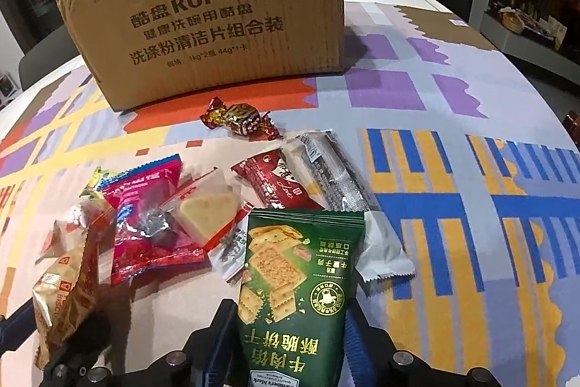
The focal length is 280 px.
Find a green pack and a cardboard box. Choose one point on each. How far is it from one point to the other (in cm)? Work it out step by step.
Green pack: pixel (298, 283), depth ~ 11.0 cm
Cardboard box: pixel (220, 2), depth ~ 14.9 cm
Offset across the image ~ 19.7 cm
Depth offset = 14.9 - 11.0 = 3.9 cm
Distance = sqrt(offset across the image**2 + depth offset**2) = sqrt(19.7**2 + 3.9**2) = 20.1 cm
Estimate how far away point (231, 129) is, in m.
0.19
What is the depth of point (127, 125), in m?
0.23
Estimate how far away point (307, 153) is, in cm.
16.1
